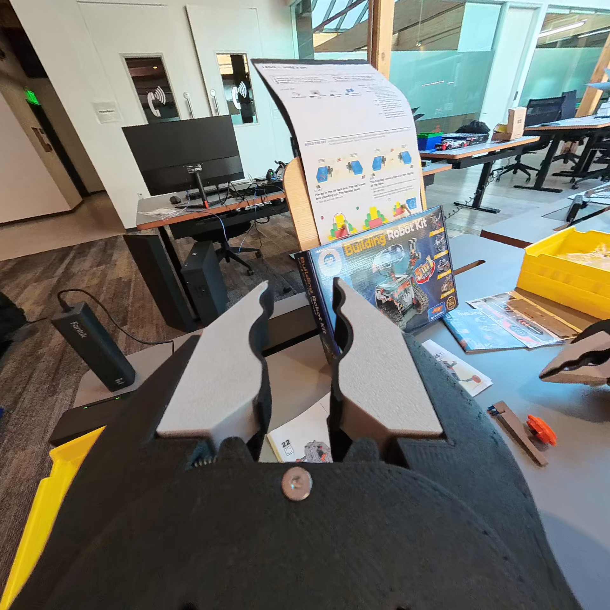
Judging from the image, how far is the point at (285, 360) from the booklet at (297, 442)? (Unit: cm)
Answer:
16.8
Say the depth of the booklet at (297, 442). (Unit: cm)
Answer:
38.1
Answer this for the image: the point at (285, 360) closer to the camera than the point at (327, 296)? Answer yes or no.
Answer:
No
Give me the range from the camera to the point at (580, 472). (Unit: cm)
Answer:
31.9
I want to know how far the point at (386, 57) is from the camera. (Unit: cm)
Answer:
256.9
